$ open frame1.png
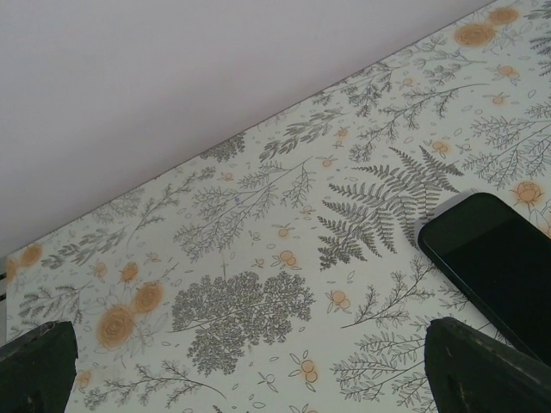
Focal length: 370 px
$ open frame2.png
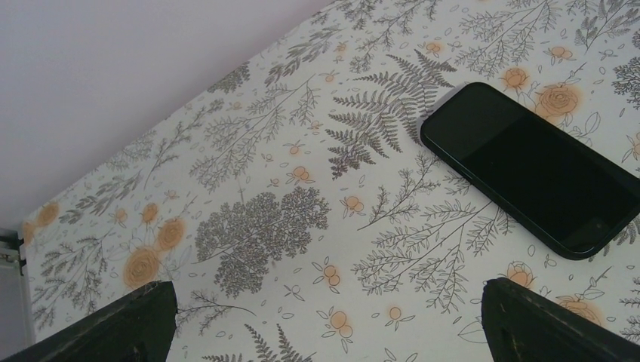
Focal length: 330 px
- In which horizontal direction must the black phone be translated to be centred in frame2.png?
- left
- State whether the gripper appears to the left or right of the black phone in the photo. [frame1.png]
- left
